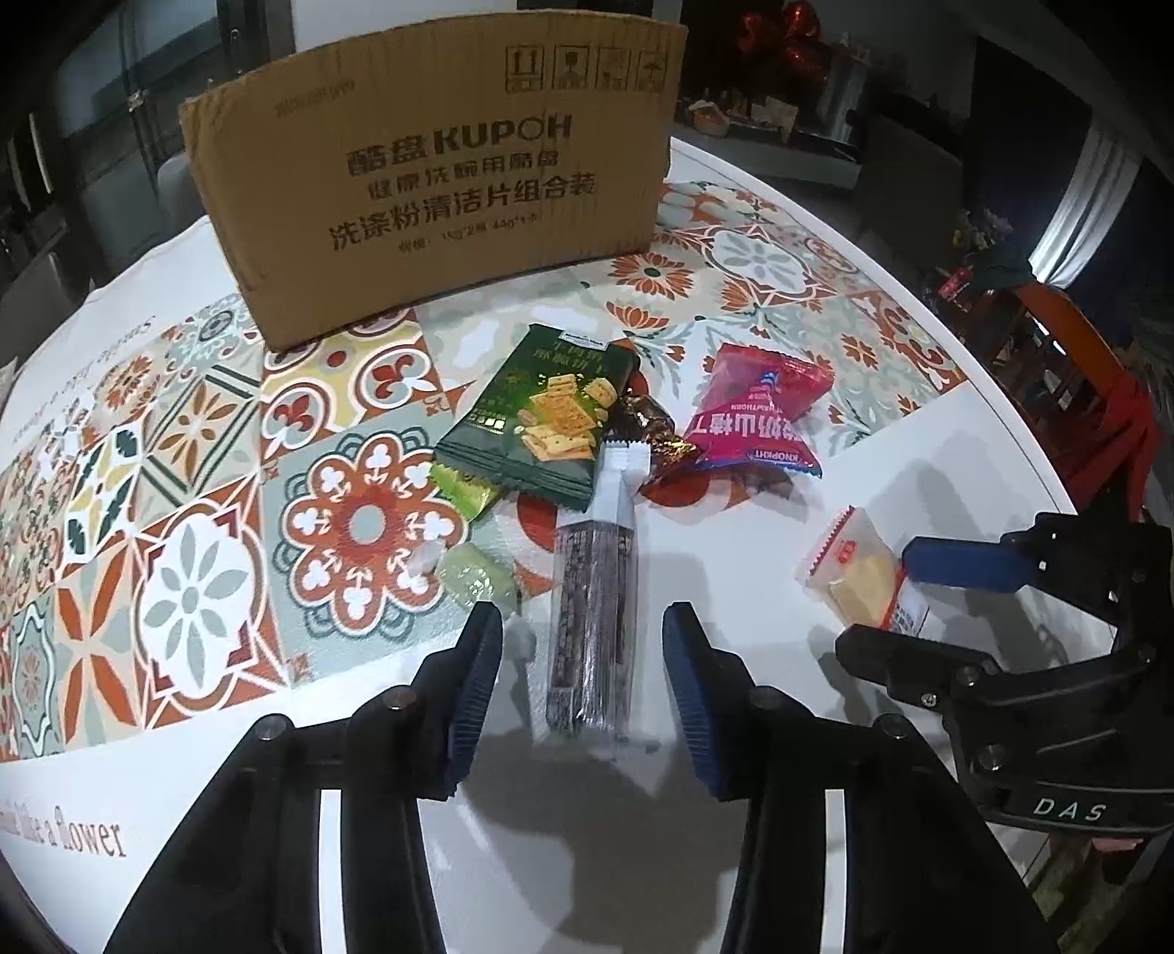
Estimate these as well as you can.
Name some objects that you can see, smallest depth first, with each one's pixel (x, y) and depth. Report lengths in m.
1. clear plastic wrapped snack: [591, 646], 0.123 m
2. small yellow snack packet: [856, 574], 0.142 m
3. green snack packet: [536, 428], 0.148 m
4. pink snack packet: [751, 400], 0.156 m
5. green snack packet: [470, 496], 0.157 m
6. brown wrapped candy: [635, 417], 0.161 m

